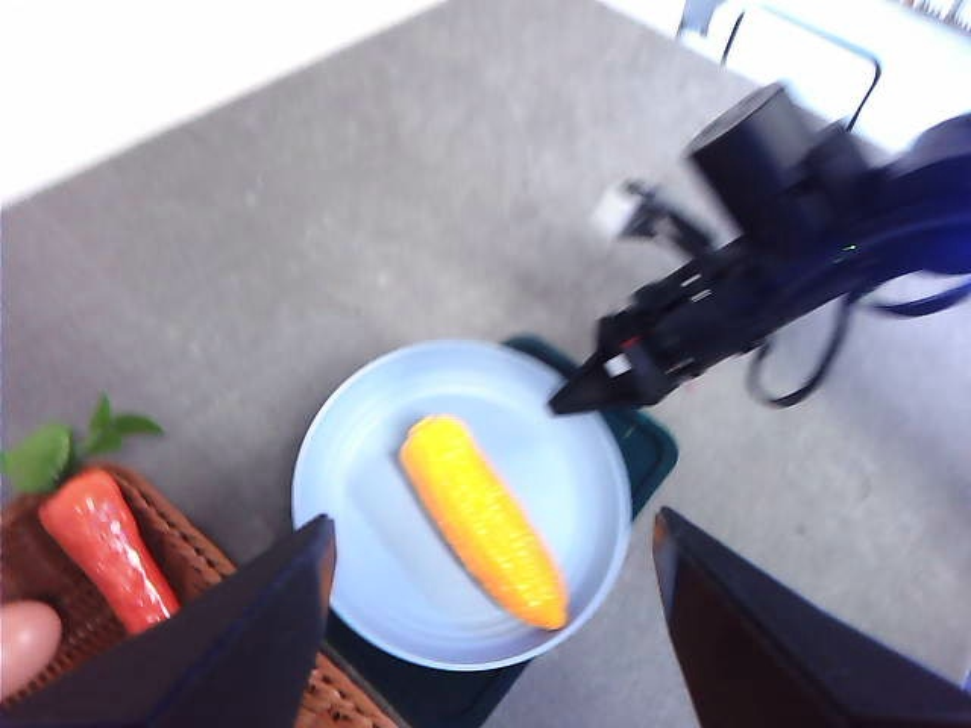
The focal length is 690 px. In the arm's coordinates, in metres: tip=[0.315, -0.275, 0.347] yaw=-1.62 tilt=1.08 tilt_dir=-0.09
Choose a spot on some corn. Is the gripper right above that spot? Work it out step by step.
Corn: at (481, 520)
Where the gripper would land: below the picture
Error right in the picture ~ 0.008 m
Error up in the picture ~ 0.145 m
Picture right, in the arm's axes = (cos(yaw), sin(yaw)) = (cos(-1.62), sin(-1.62)) = (-0.049, -0.999)
Picture up, in the arm's axes = (-sin(yaw), cos(yaw)) = (0.999, -0.049)
Move = error right * picture right + error up * picture up = 0.008 * (-0.049, -0.999) + 0.145 * (0.999, -0.049) = (0.144, -0.015) m
Goal = tip + move = (0.315, -0.275) + (0.144, -0.015) = (0.459, -0.290) m
Length of the move = sqrt(0.144**2 + (-0.015)**2) = 0.145 m
Lined up (within 0.02 m)? 0.145 >= 0.02, so no
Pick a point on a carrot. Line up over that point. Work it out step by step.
Carrot: at (108, 546)
Where the gripper would land: below the picture
Error right in the picture ~ -0.190 m
Error up in the picture ~ 0.111 m
Picture right, in the arm's axes = (cos(yaw), sin(yaw)) = (cos(-1.62), sin(-1.62)) = (-0.049, -0.999)
Picture up, in the arm's axes = (-sin(yaw), cos(yaw)) = (0.999, -0.049)
Move = error right * picture right + error up * picture up = -0.190 * (-0.049, -0.999) + 0.111 * (0.999, -0.049) = (0.120, 0.184) m
Goal = tip + move = (0.315, -0.275) + (0.120, 0.184) = (0.435, -0.091) m
Length of the move = sqrt(0.120**2 + 0.184**2) = 0.220 m
Lined up already (within 0.02 m)? 0.220 >= 0.02, so no
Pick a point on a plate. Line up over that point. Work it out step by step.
Plate: at (366, 501)
Where the gripper would land: below the picture
Error right in the picture ~ -0.068 m
Error up in the picture ~ 0.177 m
Picture right, in the arm's axes = (cos(yaw), sin(yaw)) = (cos(-1.62), sin(-1.62)) = (-0.049, -0.999)
Picture up, in the arm's axes = (-sin(yaw), cos(yaw)) = (0.999, -0.049)
Move = error right * picture right + error up * picture up = -0.068 * (-0.049, -0.999) + 0.177 * (0.999, -0.049) = (0.180, 0.059) m
Goal = tip + move = (0.315, -0.275) + (0.180, 0.059) = (0.495, -0.216) m
Length of the move = sqrt(0.180**2 + 0.059**2) = 0.189 m
Lined up already (within 0.02 m)? 0.189 >= 0.02, so no
